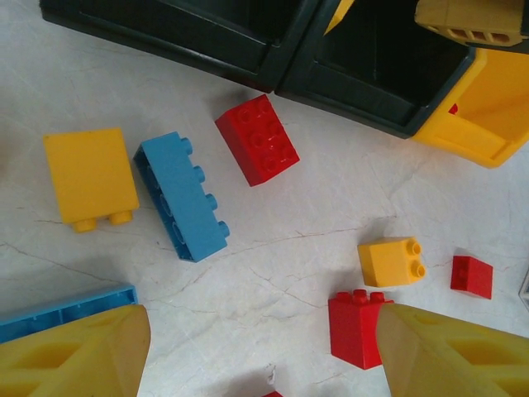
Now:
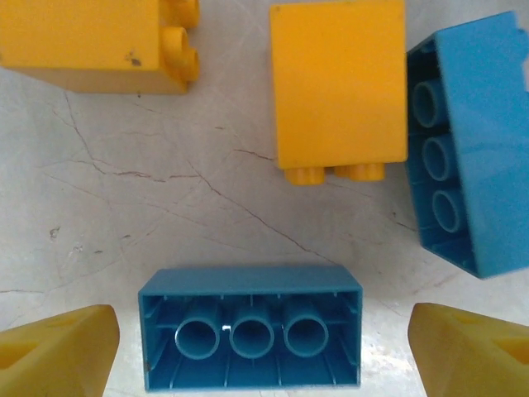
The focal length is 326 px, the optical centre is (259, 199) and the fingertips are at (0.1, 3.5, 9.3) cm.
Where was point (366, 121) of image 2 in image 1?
[112, 190]
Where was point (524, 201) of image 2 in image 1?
[206, 219]
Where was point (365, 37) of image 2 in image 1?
[103, 148]
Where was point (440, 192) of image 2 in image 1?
[173, 223]
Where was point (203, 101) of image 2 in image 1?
[2, 191]
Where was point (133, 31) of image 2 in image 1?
out of view
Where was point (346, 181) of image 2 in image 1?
[119, 228]
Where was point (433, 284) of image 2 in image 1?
[193, 281]
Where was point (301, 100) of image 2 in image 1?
[70, 183]
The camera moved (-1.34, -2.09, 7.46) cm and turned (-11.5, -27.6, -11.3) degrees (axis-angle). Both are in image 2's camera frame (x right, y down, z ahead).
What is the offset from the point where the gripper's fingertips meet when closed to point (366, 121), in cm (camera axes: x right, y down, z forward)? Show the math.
Match in image 1: (112, 190)
Lens distortion: small
With the camera's turn undone = (112, 190) rotated by (11.5, 27.6, 11.3) degrees = (286, 114)
Shift in x = 286 - 366 = -80 px
Pixels from centre = 286 - 259 = 27 px
Depth = (focal length * move right - pixels from centre * move ahead) / shift = (326 * (-1.34) - 27 * 7.46) / (-80) = (-436.84 - 201.42) / (-80) = -638.26 / (-80) = 8.0 cm
Right of the camera = (x - centre x) * depth / focal length = (366 - 259) * 8.0 / 326 = 2.6 cm
Down from the camera = (y - centre y) * depth / focal length = (121 - 199) * 8.0 / 326 = -1.9 cm
From the fingertips = (right, down, depth) - fingertips = (2.6, -1.9, 8.0) - (0.1, 3.5, 9.3) = (2.5, -5.4, -1.3) cm
Between the fingers? no
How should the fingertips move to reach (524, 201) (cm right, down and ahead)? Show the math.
Match in image 1: (206, 219)
Lens distortion: small
With the camera's turn undone = (206, 219) rotated by (11.5, 27.6, 11.3) degrees = (371, 157)
Shift in x = 371 - 524 = -153 px
Pixels from centre = 371 - 259 = 112 px
Depth = (focal length * move right - pixels from centre * move ahead) / shift = (326 * (-1.34) - 112 * 7.46) / (-153) = (-436.84 - 835.52) / (-153) = -1272.36 / (-153) = 8.3 cm
Right of the camera = (x - centre x) * depth / focal length = (524 - 259) * 8.3 / 326 = 6.7 cm
Down from the camera = (y - centre y) * depth / focal length = (201 - 199) * 8.3 / 326 = 0.1 cm
From the fingertips = (right, down, depth) - fingertips = (6.7, 0.1, 8.3) - (0.1, 3.5, 9.3) = (6.6, -3.4, -1.0) cm
Between the fingers? no
